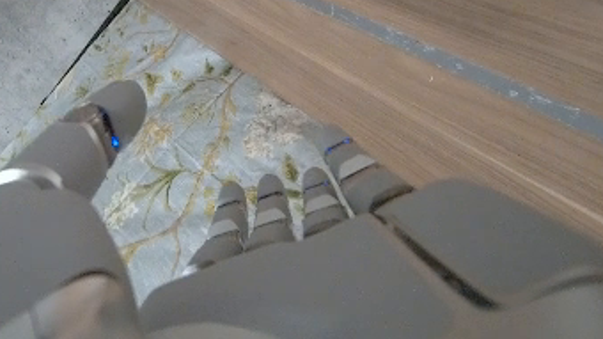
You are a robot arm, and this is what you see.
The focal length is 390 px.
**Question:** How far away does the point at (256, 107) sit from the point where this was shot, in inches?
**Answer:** The camera is 26.0 in from the point at (256, 107).

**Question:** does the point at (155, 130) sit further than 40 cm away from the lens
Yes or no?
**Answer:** yes

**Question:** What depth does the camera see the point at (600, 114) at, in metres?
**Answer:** It's about 0.278 m away.

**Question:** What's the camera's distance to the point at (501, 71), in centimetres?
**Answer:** The depth is 30.0 cm.

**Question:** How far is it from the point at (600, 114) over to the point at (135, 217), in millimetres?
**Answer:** Approximately 560 mm.

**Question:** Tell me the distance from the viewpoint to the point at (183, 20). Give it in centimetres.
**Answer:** The point at (183, 20) sits about 71.9 cm away.

